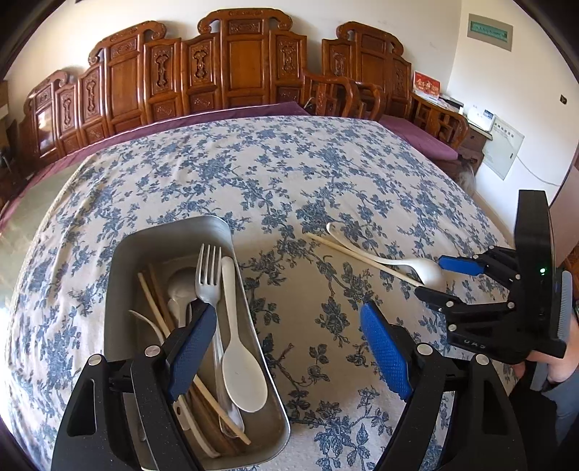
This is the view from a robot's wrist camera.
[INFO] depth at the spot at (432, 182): 41cm
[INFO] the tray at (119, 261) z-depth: 17cm
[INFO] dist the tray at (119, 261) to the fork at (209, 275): 9cm
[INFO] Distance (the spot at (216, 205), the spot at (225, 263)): 11cm
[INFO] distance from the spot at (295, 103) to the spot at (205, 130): 79cm
